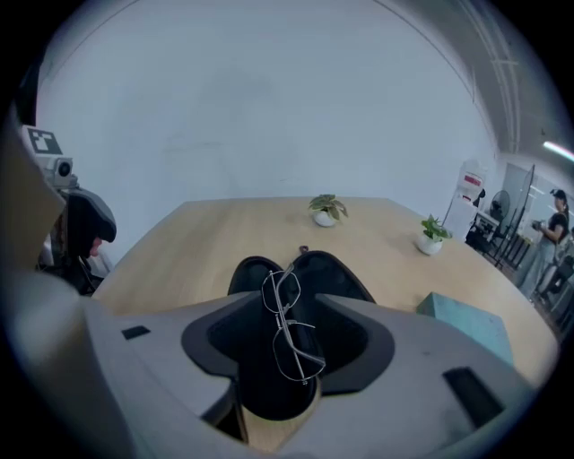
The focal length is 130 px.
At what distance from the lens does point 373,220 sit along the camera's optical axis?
0.391 metres

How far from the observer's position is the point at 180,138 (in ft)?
1.363

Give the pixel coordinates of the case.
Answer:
(251,274)

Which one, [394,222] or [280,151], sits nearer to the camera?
[394,222]

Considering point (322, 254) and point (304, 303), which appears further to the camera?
point (322, 254)

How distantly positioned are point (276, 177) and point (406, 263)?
541 millimetres

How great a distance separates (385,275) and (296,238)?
0.610ft

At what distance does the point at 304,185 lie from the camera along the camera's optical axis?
23.79 inches

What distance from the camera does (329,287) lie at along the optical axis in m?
0.159

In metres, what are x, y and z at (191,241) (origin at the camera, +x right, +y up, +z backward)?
(-0.204, -0.034, -0.252)

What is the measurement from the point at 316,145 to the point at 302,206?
0.995ft

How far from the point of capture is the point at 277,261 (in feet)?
0.732

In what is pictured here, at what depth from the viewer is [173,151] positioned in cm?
43.1

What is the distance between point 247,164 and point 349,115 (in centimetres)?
51.0

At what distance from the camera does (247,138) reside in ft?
1.555

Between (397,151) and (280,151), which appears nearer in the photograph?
(280,151)

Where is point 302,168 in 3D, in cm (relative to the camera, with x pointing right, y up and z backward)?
(6.8, 25.5, -56.8)

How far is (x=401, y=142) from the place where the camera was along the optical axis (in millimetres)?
563
